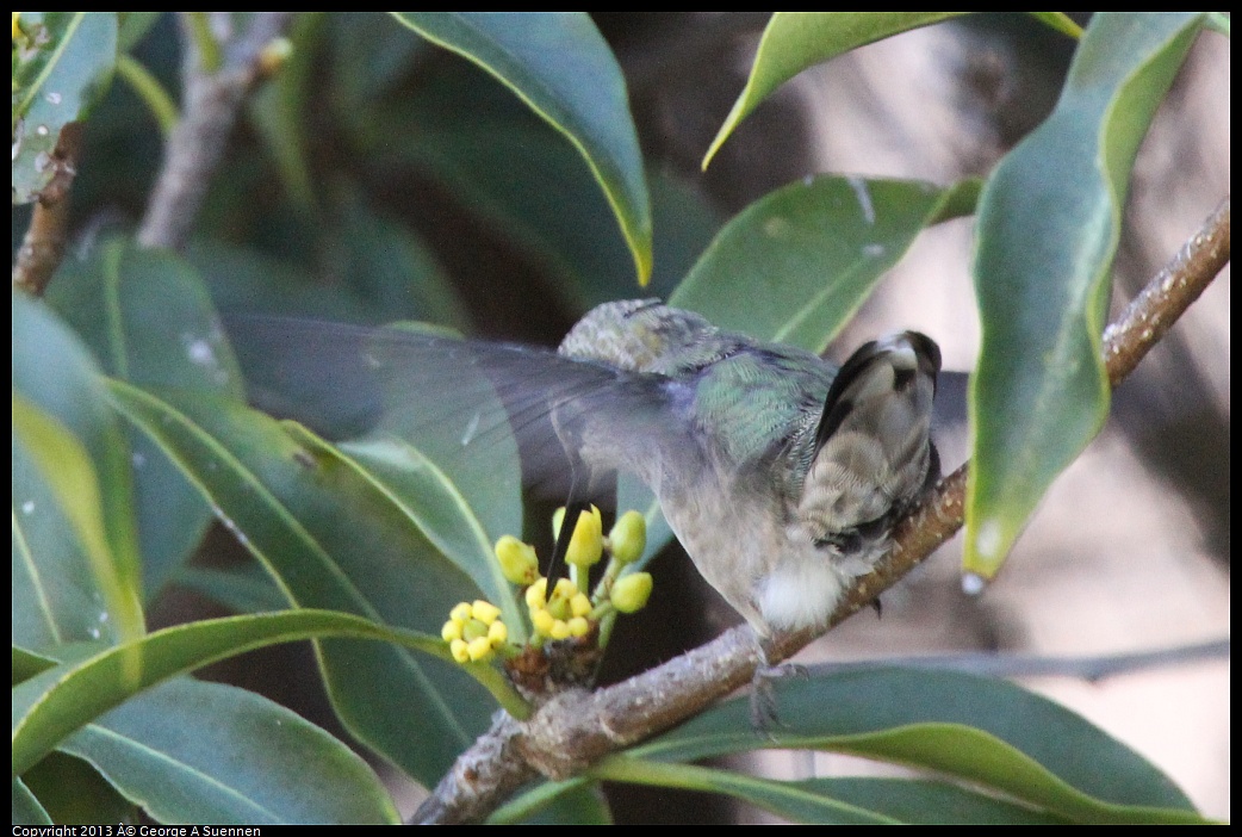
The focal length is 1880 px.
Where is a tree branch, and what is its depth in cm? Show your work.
Location: (736, 651)
Edges: (413, 818), (1225, 260)
Apparent span = √((1225 - 413)² + (818 - 260)²) = 985 px
Physical span ≈ 12.9 cm
Depth = focal length × physical span / apparent span = 1880 × 12.9 / 985 = 24.6 cm
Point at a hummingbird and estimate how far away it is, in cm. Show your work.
Location: (680, 428)
Edges: (247, 339), (923, 488)
Apparent span = √((923 - 247)² + (488 - 339)²) = 692 px
Physical span ≈ 10.1 cm
Depth = focal length × physical span / apparent span = 1880 × 10.1 / 692 = 27.4 cm
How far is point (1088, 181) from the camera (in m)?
0.215
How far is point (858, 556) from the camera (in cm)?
25.7
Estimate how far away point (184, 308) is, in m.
0.339
